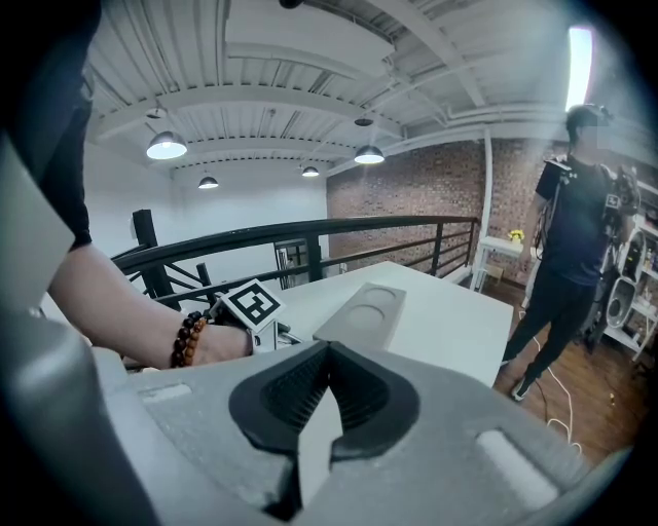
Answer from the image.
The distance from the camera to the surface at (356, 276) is 2 feet.
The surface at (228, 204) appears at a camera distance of 14 feet.
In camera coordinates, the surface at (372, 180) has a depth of 13 feet.
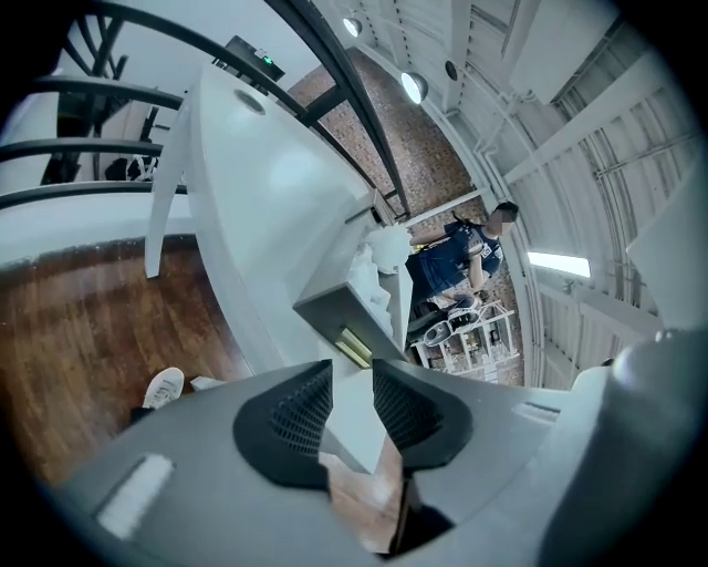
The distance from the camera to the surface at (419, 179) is 9 feet.
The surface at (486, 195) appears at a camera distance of 8 feet.
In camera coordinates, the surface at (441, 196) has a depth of 9 feet.
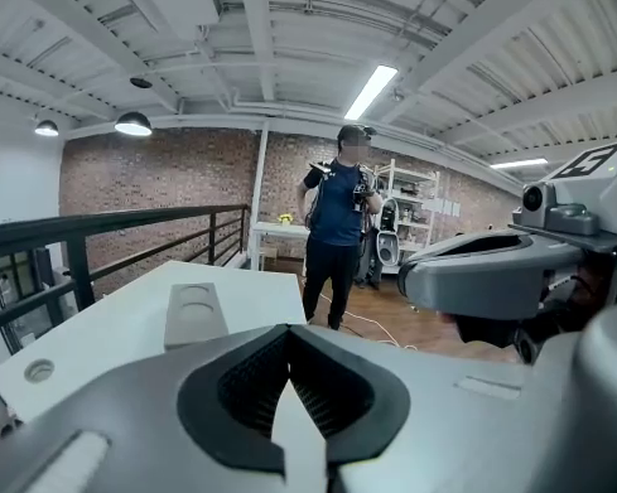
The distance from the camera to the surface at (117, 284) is 9 feet.
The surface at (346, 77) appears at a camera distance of 7 feet.
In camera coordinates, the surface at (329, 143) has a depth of 11 feet.
